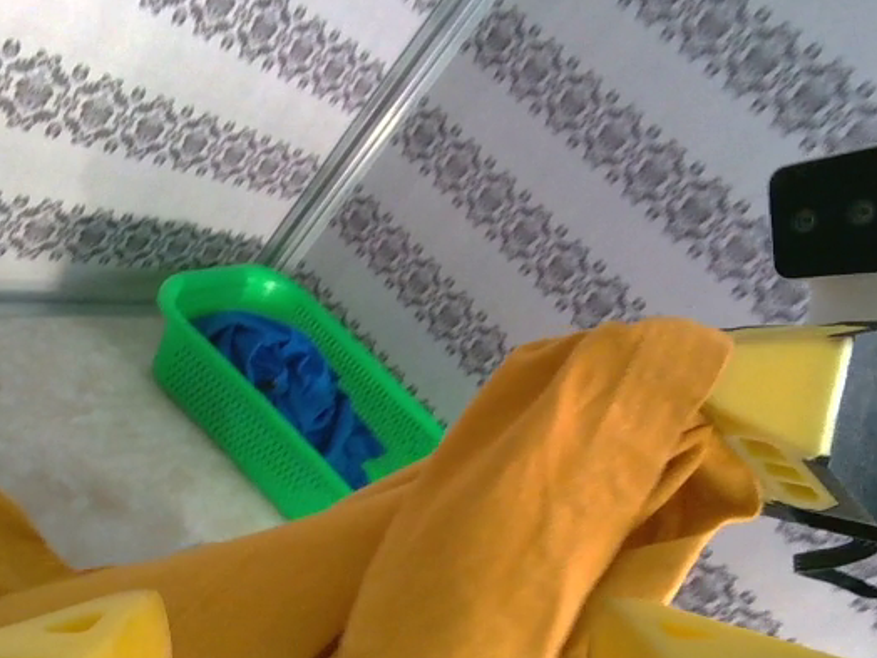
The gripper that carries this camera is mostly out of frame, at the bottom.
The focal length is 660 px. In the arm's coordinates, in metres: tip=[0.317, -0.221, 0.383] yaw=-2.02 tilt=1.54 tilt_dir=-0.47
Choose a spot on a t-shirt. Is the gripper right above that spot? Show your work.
T-shirt: at (519, 533)
Where the gripper would land: below the picture
Offset right in the picture ≈ 0.053 m
Offset up in the picture ≈ 0.068 m
Picture right, in the arm's axes = (cos(yaw), sin(yaw)) = (cos(-2.02), sin(-2.02)) = (-0.434, -0.901)
Picture up, in the arm's axes = (-sin(yaw), cos(yaw)) = (0.901, -0.434)
Move = offset right · picture right + offset up · picture up = 0.053 · (-0.434, -0.901) + 0.068 · (0.901, -0.434) = (0.038, -0.077) m
New position = tip + move = (0.317, -0.221) + (0.038, -0.077) = (0.355, -0.298) m
Distance to move = √(0.038² + (-0.077)²) = 0.086 m
Lined up (within 0.02 m)? 0.086 ≥ 0.02, so no
